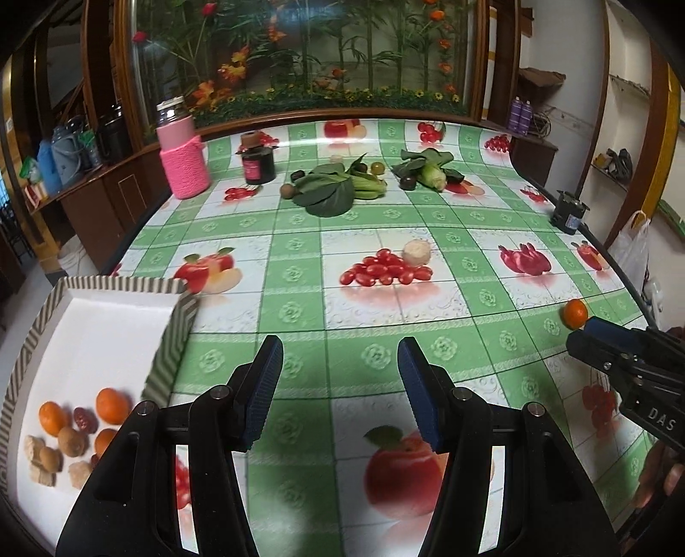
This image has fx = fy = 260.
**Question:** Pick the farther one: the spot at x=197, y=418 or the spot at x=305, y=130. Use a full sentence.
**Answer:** Of the pair the spot at x=197, y=418 and the spot at x=305, y=130, the one farther out is the spot at x=305, y=130.

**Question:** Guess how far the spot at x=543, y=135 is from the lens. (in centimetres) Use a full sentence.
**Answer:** In this image, the depth of the spot at x=543, y=135 is roughly 108.3 centimetres.

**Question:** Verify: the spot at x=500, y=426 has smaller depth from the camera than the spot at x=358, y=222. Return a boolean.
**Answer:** true

